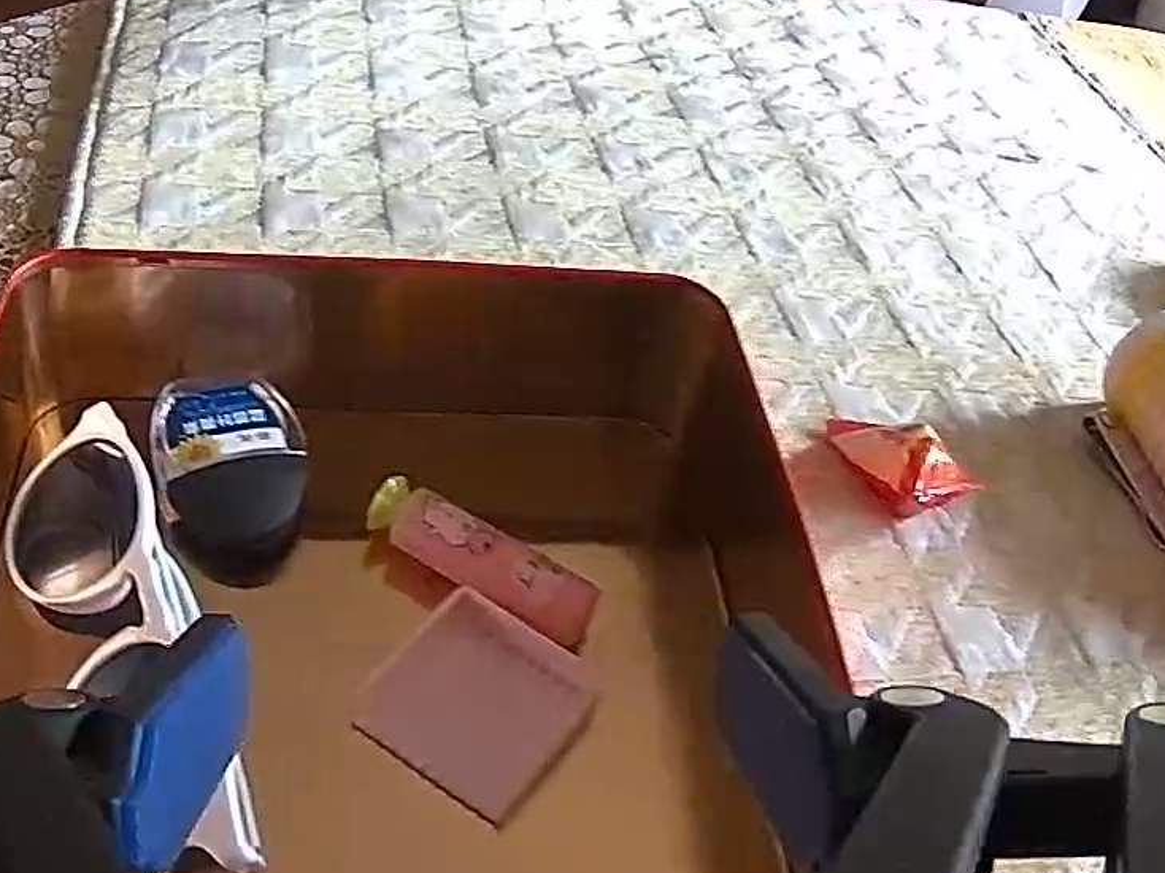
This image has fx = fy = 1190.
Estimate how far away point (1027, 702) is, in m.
0.29
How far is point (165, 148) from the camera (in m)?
0.43
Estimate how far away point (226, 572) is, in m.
0.29
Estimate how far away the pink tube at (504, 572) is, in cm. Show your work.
Physical size ≈ 6.0 cm
Endpoints: (378, 500), (591, 623)
Size in the image = √((591 − 378)² + (623 − 500)²) = 246 px
Depth = focal length × physical size / size in the image = 1190 × 6.0 / 246 = 29.0 cm
